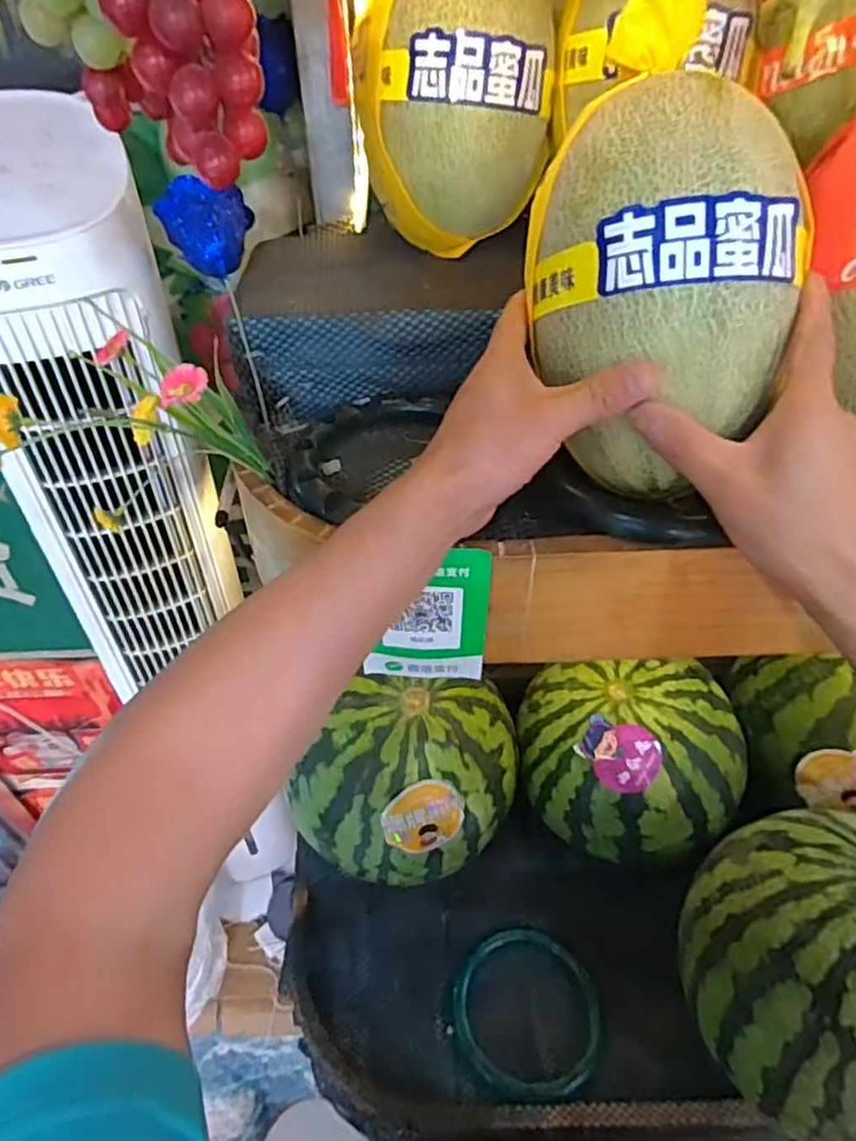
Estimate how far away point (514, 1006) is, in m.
0.63
